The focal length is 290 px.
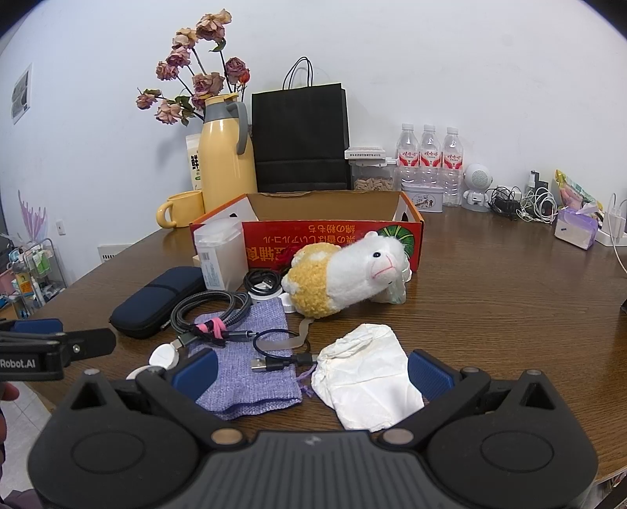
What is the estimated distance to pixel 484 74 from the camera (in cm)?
56.7

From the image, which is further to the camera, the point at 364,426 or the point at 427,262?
the point at 427,262

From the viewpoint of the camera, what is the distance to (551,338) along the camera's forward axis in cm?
22.9

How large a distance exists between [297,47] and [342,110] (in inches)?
11.62

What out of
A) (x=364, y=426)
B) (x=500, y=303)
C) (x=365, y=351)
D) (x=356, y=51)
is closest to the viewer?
(x=364, y=426)

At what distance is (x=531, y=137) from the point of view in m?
0.610

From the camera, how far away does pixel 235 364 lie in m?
0.232

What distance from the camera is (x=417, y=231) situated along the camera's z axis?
35.0 centimetres

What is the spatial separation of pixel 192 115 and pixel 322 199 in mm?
478

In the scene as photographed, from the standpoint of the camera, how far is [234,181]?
63.5cm

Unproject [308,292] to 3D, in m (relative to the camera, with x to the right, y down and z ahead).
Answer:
(-0.005, 0.009, 0.268)

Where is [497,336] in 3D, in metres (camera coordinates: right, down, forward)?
(0.183, 0.055, 0.247)

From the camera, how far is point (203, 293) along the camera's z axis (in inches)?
12.94

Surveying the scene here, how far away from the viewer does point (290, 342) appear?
10.00 inches

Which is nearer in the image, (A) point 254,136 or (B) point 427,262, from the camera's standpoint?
(B) point 427,262

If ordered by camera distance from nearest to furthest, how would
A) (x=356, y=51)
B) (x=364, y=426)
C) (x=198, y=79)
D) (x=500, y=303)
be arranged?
1. (x=364, y=426)
2. (x=500, y=303)
3. (x=198, y=79)
4. (x=356, y=51)

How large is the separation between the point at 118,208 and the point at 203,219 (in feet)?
3.080

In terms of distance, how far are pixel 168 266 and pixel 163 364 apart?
0.273 metres

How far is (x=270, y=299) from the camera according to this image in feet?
1.022

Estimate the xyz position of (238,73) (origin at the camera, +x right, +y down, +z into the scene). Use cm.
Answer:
(-18.9, -51.4, 56.4)

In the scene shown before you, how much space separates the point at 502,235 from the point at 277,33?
0.836 meters

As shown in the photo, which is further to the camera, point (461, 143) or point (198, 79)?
point (461, 143)

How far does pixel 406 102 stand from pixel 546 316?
68.1cm
